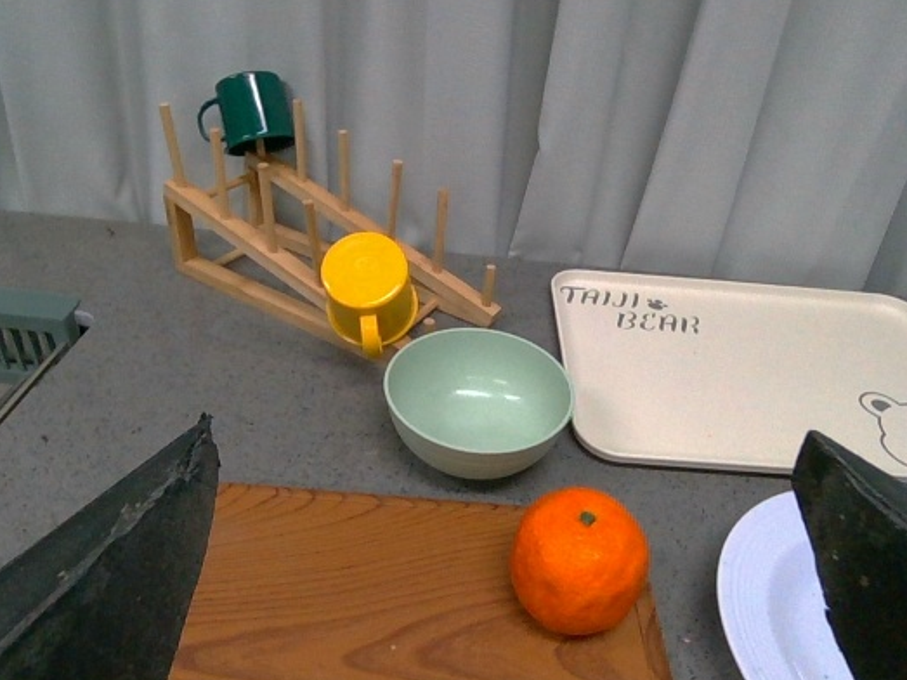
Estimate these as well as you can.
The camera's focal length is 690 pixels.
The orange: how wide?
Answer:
Approximately 7.4 cm
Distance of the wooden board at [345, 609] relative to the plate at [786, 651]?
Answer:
Approximately 24.8 cm
